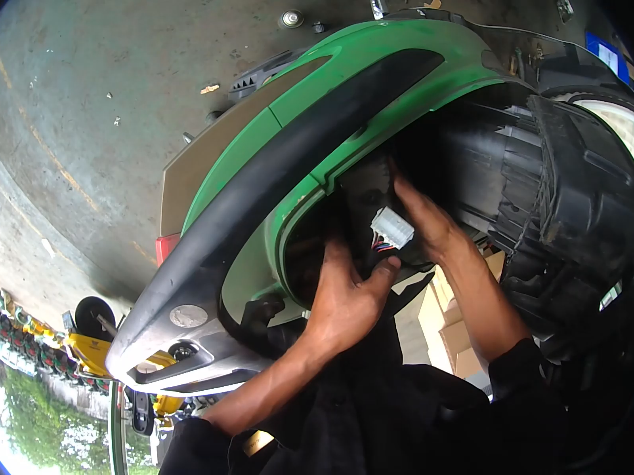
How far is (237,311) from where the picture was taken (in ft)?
0.924

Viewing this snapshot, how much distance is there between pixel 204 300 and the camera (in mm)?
161

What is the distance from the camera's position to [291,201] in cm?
20.5

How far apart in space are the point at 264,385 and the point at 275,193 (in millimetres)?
198

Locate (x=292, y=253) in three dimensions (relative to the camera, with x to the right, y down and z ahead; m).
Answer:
(-0.029, 0.019, 0.293)

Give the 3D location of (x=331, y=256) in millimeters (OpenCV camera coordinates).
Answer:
(13, 18, 224)

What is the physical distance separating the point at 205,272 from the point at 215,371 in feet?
0.571

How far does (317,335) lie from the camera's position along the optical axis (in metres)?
0.209

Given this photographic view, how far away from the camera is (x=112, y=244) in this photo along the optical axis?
119.0 cm

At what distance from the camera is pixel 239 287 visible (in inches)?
10.49

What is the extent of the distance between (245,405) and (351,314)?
0.540 ft

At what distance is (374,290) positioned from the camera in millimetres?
201

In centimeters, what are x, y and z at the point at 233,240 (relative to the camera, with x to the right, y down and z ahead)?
(-5.2, 0.2, 14.7)

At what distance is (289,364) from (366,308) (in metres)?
0.095

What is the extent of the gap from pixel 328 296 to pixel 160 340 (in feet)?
0.527

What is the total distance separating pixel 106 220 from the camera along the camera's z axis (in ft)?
3.499

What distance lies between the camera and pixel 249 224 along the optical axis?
147mm
